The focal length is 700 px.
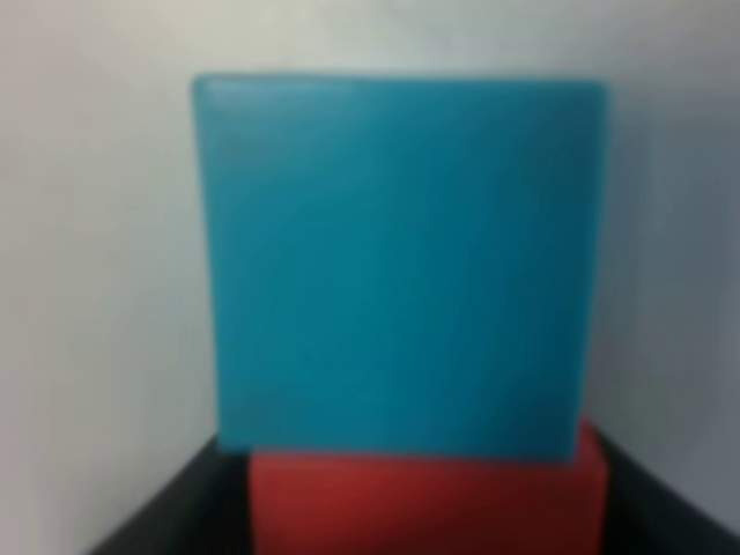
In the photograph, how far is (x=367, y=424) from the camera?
0.09 metres

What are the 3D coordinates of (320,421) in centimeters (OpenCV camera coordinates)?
(-0.7, 1.9, 9.2)

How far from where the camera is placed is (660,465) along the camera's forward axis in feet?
0.34

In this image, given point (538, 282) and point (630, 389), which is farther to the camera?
point (630, 389)

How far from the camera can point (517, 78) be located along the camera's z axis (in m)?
0.11

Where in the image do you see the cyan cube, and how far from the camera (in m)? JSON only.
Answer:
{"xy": [399, 266], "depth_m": 0.085}

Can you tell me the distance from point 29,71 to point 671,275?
108mm

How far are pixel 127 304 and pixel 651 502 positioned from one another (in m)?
0.09

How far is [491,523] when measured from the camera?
0.312 feet

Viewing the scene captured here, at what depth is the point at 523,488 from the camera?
94 mm

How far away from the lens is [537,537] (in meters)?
0.10

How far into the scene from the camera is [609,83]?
10.9 cm

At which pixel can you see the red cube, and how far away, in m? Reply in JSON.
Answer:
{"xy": [429, 504], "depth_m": 0.095}

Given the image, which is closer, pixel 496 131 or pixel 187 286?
pixel 496 131

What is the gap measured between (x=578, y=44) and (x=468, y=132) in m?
0.04

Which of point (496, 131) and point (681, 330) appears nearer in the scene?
point (496, 131)

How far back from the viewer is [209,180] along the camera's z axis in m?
0.08

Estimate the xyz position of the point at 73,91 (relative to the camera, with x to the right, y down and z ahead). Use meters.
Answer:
(-0.047, -0.029, 0.112)

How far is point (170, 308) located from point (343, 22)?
2.18 inches
